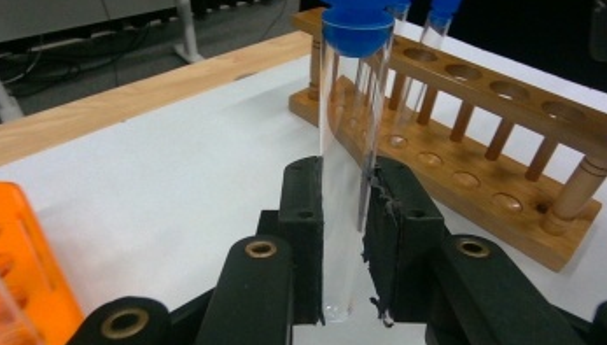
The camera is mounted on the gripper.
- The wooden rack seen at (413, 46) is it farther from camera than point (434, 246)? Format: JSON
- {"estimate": true}
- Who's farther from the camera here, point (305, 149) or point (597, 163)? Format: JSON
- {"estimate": "point (305, 149)"}
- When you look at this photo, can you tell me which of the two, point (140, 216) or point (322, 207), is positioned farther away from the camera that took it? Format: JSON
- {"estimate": "point (140, 216)"}
